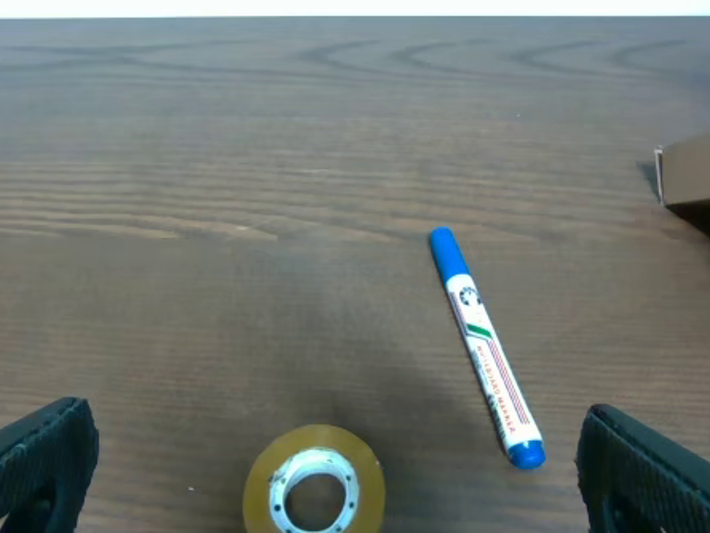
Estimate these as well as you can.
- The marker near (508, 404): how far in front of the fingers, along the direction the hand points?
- around 10.6 cm
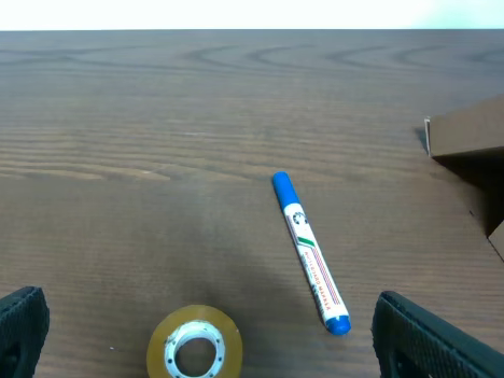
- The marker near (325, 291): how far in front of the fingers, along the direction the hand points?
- around 10.6 cm
